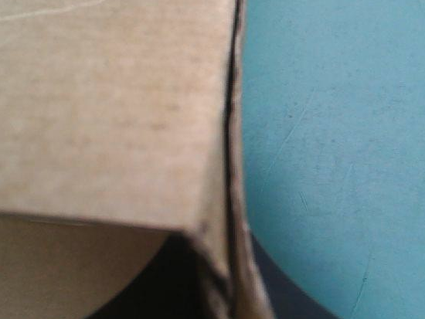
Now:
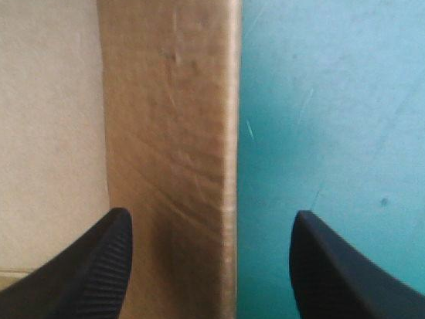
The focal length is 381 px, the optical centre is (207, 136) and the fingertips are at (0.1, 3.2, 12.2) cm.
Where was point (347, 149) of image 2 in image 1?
[388, 214]
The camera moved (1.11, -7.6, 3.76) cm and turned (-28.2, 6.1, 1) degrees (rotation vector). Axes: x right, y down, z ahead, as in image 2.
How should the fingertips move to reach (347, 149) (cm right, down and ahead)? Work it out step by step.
Match in image 1: (388, 214)
Lens distortion: small
Without the rotation = (388, 214) rotated by (28.2, -6.1, -1) degrees = (343, 20)
Shift in y = 20 - 149 = -129 px
Pixels from centre = 20 - 136 = -116 px
Depth = (focal length · move down - pixels from centre · move ahead) / shift = (381 · (-7.6) - (-116) · 3.76) / (-129) = (-2895.6 - (-436.16)) / (-129) = -2459.44 / (-129) = 19.1 cm
Right of the camera = (x - centre x) · depth / focal length = (347 - 207) · 19.1 / 381 = 7.0 cm
Down from the camera = (y - centre y) · depth / focal length = (149 - 136) · 19.1 / 381 = 0.7 cm
Offset = (right, down, depth) - fingertips = (7.0, 0.7, 19.1) - (0.1, 3.2, 12.2) = (6.9, -2.5, 6.9) cm
Is that point where the fingertips would close? no
